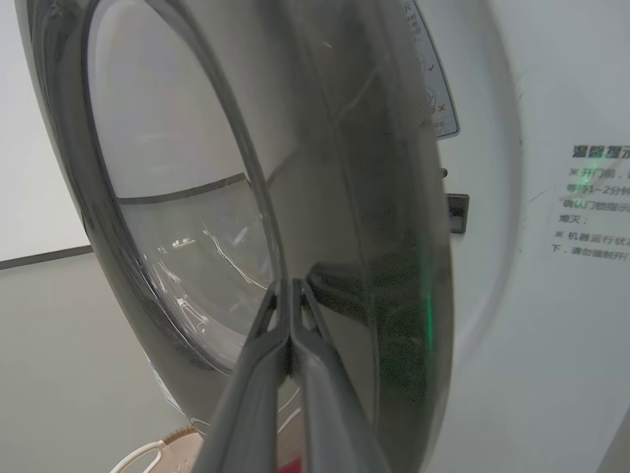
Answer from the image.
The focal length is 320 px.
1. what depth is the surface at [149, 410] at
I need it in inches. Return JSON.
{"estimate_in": 25.6}
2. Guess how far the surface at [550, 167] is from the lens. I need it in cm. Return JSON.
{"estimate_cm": 14.7}
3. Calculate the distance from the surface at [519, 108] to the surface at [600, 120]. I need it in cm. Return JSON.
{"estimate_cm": 3.0}
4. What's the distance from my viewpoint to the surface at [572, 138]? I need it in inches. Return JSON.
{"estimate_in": 5.5}
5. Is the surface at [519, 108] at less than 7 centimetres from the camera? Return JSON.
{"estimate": false}
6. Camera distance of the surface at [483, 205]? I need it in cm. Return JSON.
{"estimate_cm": 18.4}
